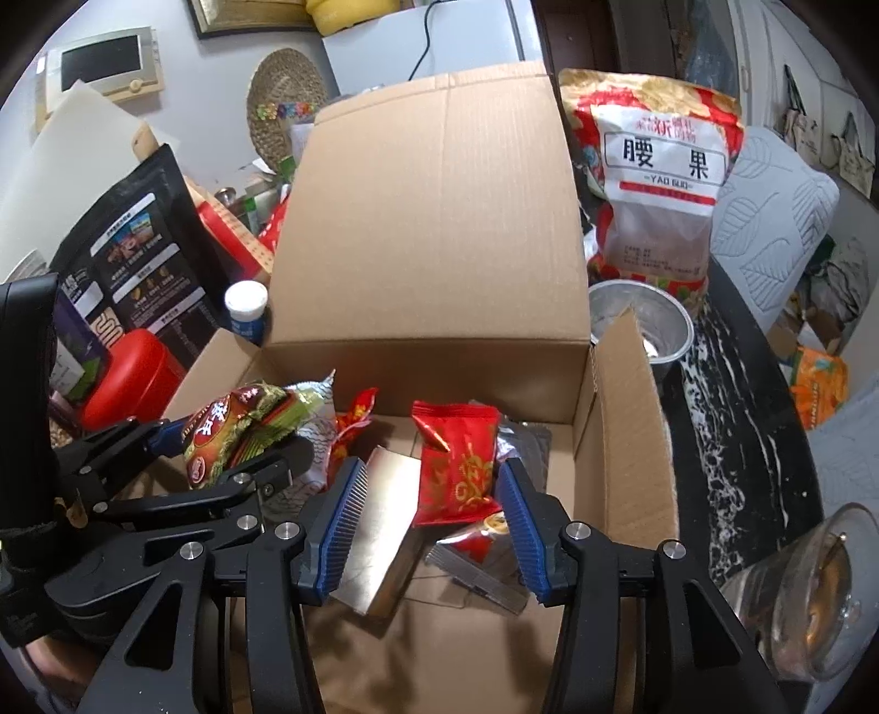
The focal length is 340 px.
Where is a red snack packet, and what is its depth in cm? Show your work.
Location: (459, 435)
Edge pixels: (455, 404), (457, 522)
Size in the image = √((457 - 455)² + (522 - 404)²) = 118 px
Real size ≈ 6.5 cm
Depth = focal length · real size / size in the image = 340 · 6.5 / 118 = 18.7 cm
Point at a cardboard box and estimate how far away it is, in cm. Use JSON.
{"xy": [432, 266], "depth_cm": 20.3}
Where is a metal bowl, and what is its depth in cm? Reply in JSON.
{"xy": [663, 321], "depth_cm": 23.9}
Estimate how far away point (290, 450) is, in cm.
14.1
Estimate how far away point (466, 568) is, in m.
0.16
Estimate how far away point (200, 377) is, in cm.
19.9
